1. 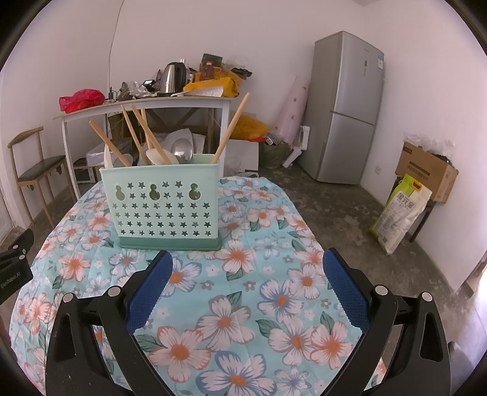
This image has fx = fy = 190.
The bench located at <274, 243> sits 319 millimetres from the camera.
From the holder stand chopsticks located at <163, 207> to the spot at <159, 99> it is 729 millimetres.
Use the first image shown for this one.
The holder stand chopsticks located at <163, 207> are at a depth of 243 millimetres.
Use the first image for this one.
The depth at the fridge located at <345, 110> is 1420 millimetres.
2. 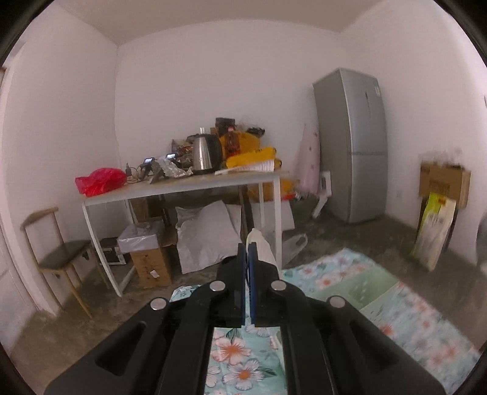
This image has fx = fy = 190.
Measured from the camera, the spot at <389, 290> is 174 millimetres away.
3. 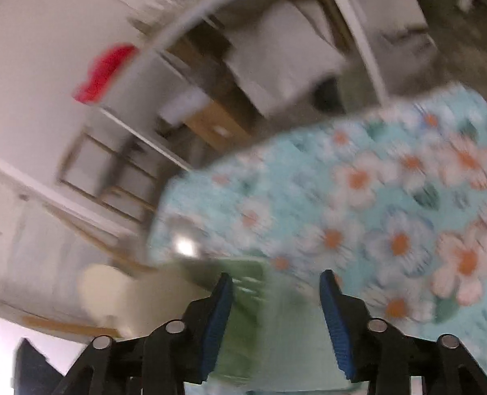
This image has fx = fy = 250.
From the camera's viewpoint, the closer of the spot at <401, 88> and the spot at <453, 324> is the spot at <453, 324>.
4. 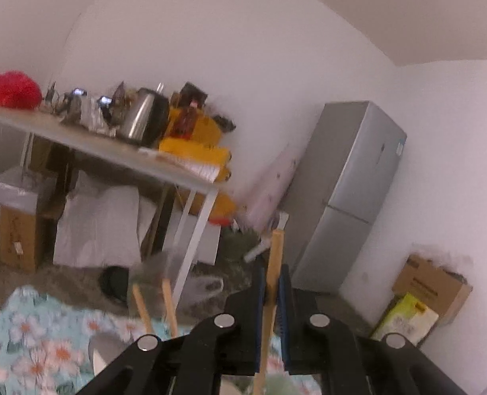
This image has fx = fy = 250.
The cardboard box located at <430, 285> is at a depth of 1054 millimetres.
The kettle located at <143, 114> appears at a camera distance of 802 millimetres.
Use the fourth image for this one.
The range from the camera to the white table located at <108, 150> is 654 millimetres.
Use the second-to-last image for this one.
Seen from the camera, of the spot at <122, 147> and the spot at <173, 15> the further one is the spot at <122, 147>.
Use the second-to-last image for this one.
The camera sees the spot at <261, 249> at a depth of 271 millimetres.
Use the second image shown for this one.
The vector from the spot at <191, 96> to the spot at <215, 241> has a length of 1562 millimetres.
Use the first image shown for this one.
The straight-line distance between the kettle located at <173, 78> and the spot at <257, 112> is 1302 millimetres.
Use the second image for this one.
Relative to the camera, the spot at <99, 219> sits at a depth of 1471 millimetres.
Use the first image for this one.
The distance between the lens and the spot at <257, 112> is 1942 millimetres.
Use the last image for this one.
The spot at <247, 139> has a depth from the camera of 2025 millimetres.
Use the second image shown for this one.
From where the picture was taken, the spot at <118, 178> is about 893 millimetres away.
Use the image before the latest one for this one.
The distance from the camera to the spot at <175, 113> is 1133 millimetres.
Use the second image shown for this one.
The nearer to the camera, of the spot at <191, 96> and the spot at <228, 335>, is the spot at <228, 335>.
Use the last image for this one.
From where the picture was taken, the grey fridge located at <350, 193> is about 1715 millimetres away.
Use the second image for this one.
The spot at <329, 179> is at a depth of 1925 millimetres.
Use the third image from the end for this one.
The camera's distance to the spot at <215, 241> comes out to 1368 millimetres.
